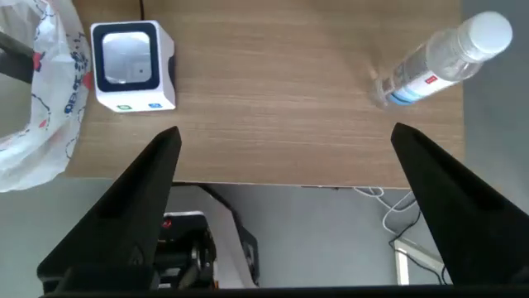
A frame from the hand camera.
The distance from the camera to the scanner seen at (131, 67) is 36.1 cm.
The distance from the camera to the bottle seen at (441, 60) is 26.3 cm.
The real width of the bottle seen at (441, 60) is roughly 5.4 cm.
